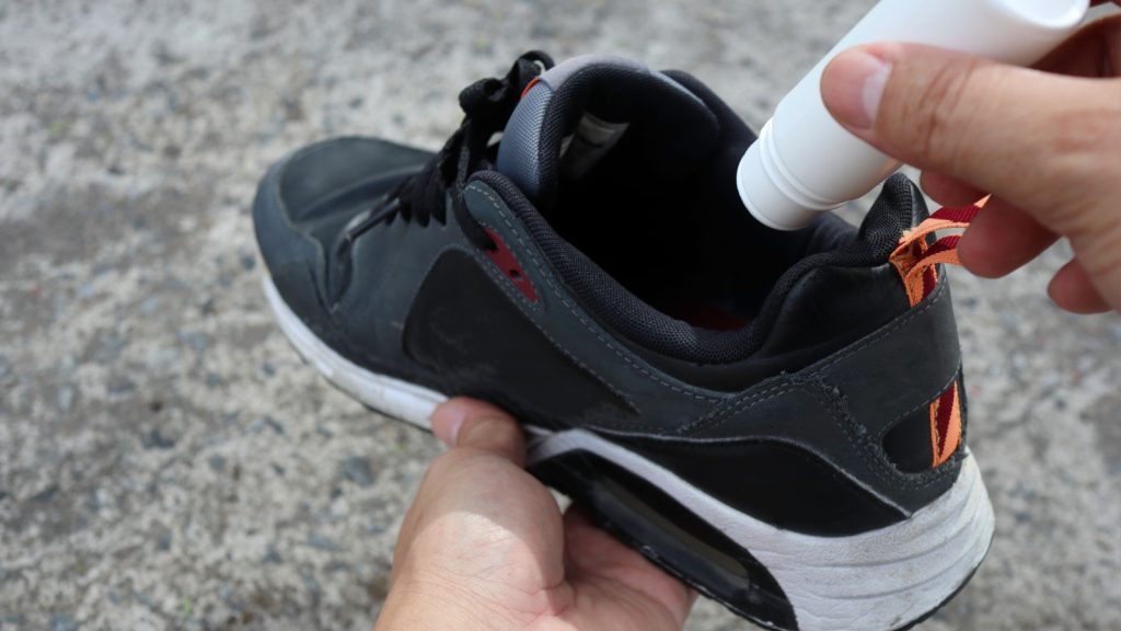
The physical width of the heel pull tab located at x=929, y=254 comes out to 1.9 centimetres.
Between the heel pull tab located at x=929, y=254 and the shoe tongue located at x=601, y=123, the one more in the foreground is the heel pull tab.
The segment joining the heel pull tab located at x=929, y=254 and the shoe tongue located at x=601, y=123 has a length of 12.4 centimetres.
